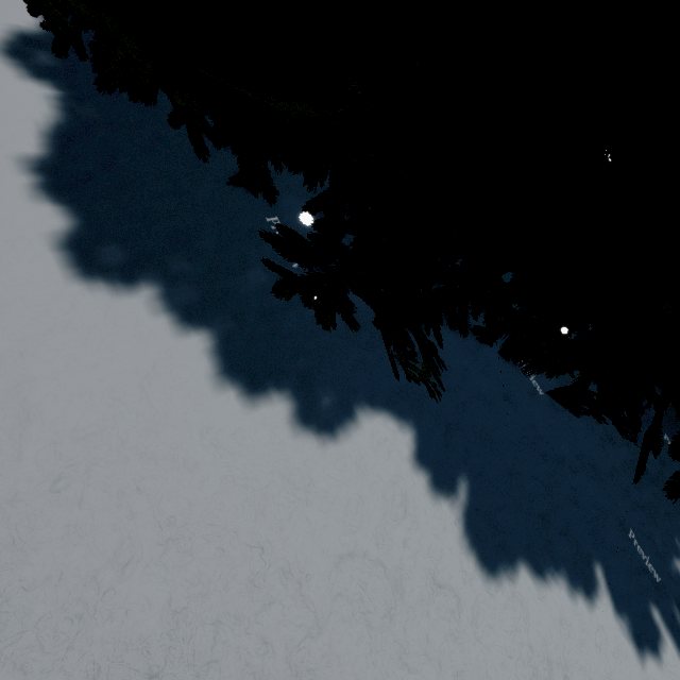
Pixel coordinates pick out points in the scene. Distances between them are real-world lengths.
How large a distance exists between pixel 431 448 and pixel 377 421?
0.65m

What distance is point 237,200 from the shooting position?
11.0 ft

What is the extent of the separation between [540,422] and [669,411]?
13.5ft

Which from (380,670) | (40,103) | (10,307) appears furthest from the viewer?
(40,103)

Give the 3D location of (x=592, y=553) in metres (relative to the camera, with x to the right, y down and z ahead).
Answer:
(2.81, 2.37, 3.79)

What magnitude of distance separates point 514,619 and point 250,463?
2.73 metres

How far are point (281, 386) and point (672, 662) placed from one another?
5.25 m

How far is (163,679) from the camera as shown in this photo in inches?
71.6

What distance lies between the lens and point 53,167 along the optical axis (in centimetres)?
263

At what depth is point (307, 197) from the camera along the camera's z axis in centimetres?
388

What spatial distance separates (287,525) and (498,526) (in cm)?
217

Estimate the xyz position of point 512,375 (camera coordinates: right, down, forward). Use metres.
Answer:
(2.24, 0.46, 4.41)

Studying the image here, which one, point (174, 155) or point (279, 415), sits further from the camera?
point (174, 155)

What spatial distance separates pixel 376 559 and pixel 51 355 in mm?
2681

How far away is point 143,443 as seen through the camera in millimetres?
2195

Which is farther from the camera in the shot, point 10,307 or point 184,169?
point 184,169

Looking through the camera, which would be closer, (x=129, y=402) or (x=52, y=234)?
(x=129, y=402)

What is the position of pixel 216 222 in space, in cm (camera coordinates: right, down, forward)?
(-115, -109, 315)

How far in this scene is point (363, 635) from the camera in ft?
7.75

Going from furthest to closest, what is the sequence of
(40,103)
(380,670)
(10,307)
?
(40,103), (380,670), (10,307)

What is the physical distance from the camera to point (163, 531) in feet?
6.78

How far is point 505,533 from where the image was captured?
3.30 metres

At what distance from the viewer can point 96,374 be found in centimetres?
223
